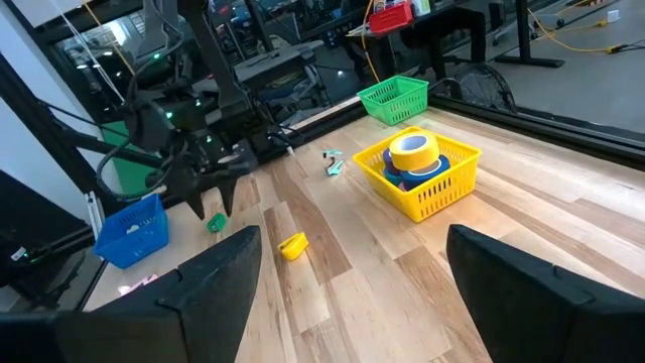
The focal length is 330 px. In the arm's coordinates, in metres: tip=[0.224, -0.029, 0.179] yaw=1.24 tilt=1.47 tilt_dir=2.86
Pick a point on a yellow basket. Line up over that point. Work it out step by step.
Yellow basket: pixel (419, 202)
Going straight down, the gripper lands: below the image
Error right in the image: about 0.042 m
Error up in the image: about 0.242 m
Image right, in the arm's axes = (cos(yaw), sin(yaw)) = (cos(1.24), sin(1.24)) = (0.325, 0.946)
Image up, in the arm's axes = (-sin(yaw), cos(yaw)) = (-0.946, 0.325)
Move = error right * image right + error up * image up = 0.042 * (0.325, 0.946) + 0.242 * (-0.946, 0.325) = (-0.215, 0.118) m
Goal = tip + move = (0.224, -0.029) + (-0.215, 0.118) = (0.009, 0.089) m
Length of the move = sqrt((-0.215)^2 + 0.118^2) = 0.245 m
Lined up already (within 0.02 m)? 0.245 >= 0.02, so no
